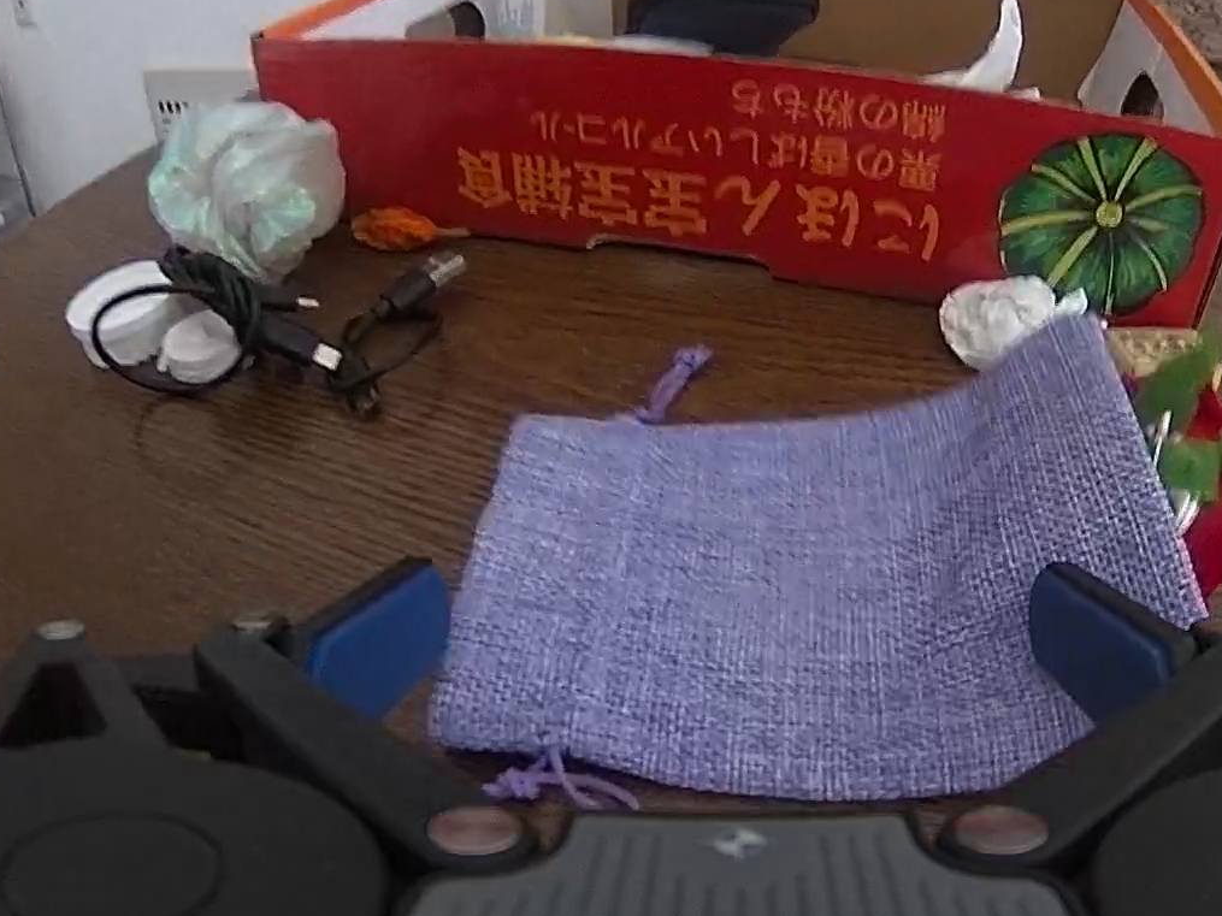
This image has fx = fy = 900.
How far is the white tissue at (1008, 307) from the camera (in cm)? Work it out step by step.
Real size ≈ 3.2 cm
Edge pixels: (948, 342), (1047, 285)
Apparent size = √((1047 - 948)² + (342 - 285)²) = 114 px
Distance from the camera = focal length × real size / apparent size = 900 × 3.2 / 114 = 25.3 cm
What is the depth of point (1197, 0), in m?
0.543
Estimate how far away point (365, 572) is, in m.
0.180
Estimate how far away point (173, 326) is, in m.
0.232
